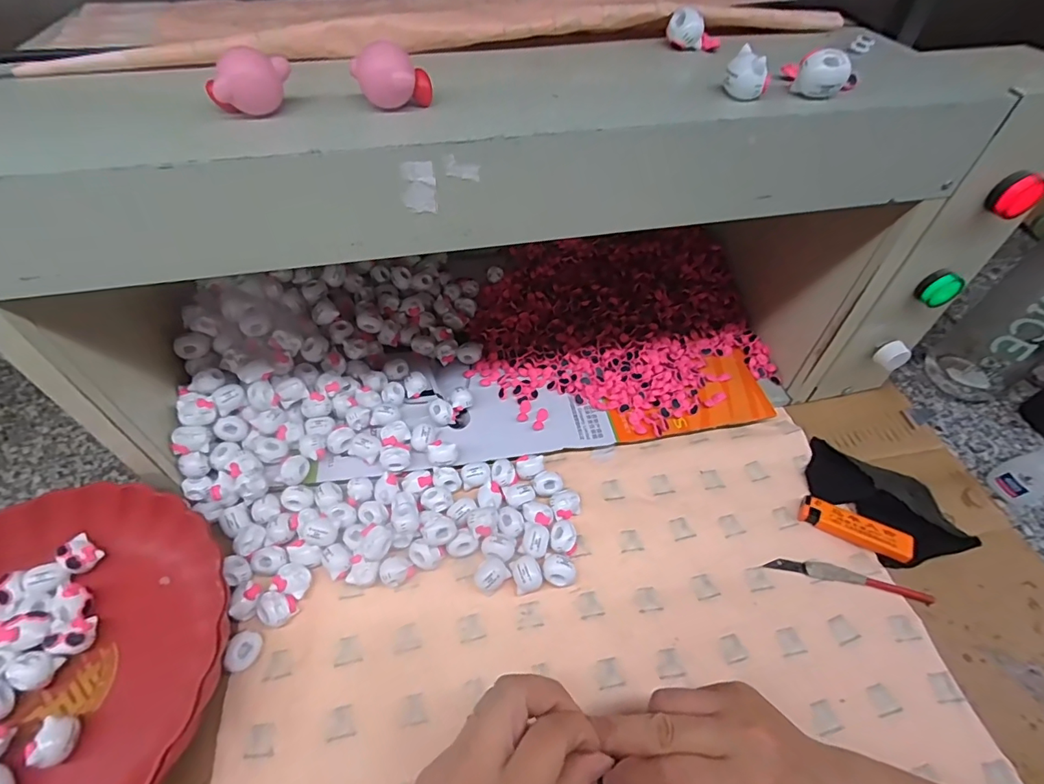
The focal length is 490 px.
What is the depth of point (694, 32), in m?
0.318
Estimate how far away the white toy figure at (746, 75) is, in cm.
26.4
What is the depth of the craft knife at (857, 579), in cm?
38.2
